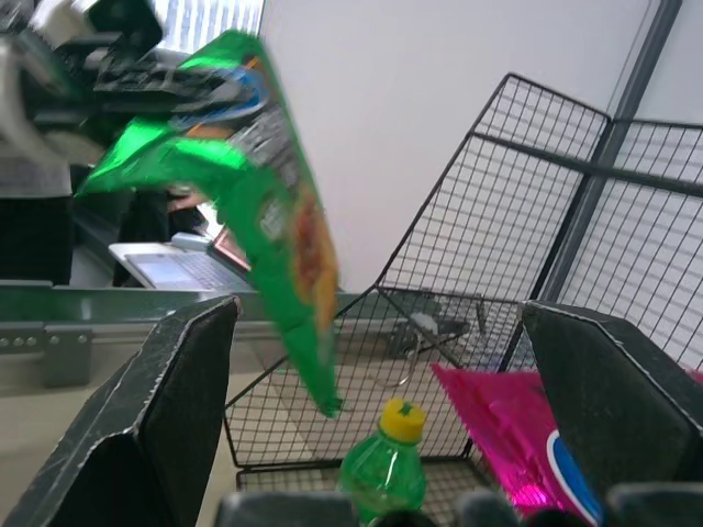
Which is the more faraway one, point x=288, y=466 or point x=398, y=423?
point x=288, y=466
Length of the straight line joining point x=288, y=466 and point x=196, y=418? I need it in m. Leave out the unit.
0.399
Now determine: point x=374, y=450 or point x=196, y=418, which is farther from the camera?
point x=374, y=450
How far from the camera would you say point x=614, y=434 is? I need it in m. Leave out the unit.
0.072
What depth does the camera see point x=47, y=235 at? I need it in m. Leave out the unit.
0.884
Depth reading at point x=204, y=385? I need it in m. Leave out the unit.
0.078
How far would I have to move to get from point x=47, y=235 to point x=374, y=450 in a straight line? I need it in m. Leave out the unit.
0.875
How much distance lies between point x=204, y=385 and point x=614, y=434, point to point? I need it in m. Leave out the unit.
0.071
